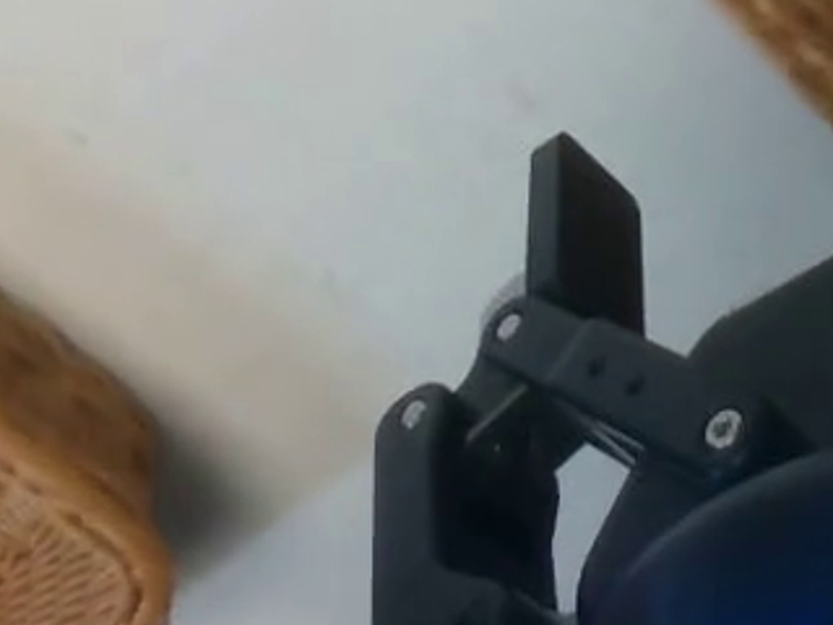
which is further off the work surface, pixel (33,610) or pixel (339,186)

Pixel (33,610)

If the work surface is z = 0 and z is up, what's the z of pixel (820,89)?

0.066 m

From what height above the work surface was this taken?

0.357 m

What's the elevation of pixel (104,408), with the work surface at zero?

0.017 m

